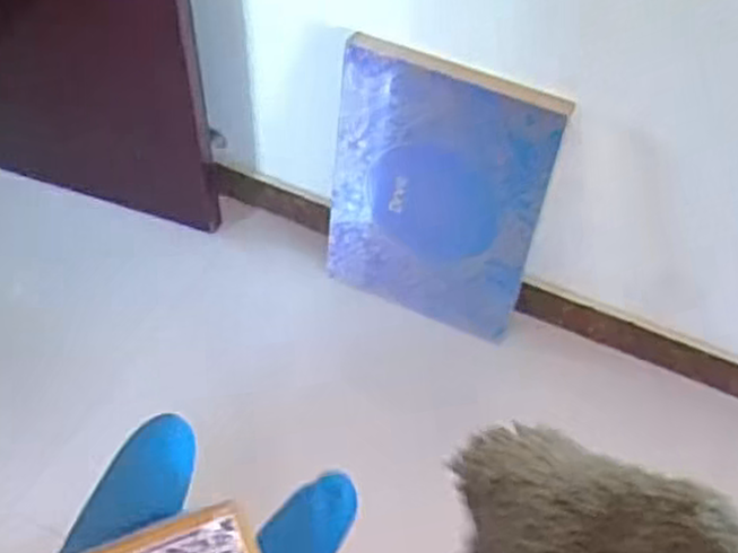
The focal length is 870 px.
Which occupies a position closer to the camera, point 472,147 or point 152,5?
point 472,147

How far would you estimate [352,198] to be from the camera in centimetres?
155.3

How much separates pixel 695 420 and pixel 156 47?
1.286m

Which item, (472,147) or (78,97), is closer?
(472,147)

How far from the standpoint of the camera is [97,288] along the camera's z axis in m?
1.708

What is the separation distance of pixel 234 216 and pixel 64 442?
54.5 cm

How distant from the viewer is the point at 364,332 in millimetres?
1751

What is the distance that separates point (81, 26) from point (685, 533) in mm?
1786

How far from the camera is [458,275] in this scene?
160.5 cm

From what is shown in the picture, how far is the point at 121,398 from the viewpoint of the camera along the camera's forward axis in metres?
1.721

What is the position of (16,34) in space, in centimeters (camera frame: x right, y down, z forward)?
(-71.1, -49.0, 178.2)

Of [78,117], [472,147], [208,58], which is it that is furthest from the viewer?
[78,117]

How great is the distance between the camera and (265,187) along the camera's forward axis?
170.3cm

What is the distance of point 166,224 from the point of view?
1711mm

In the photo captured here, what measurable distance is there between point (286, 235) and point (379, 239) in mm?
211

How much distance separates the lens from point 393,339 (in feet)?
5.716

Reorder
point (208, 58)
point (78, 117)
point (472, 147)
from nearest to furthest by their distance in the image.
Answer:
point (472, 147), point (208, 58), point (78, 117)

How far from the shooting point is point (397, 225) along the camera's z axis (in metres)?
1.591

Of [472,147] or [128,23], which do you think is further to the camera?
[128,23]

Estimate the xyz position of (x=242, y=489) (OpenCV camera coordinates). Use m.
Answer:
(-0.255, 0.430, 1.766)

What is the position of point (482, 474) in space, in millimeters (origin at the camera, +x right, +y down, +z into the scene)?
(30, 52, 227)

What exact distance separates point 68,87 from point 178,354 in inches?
23.47

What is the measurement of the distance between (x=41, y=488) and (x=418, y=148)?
958 millimetres
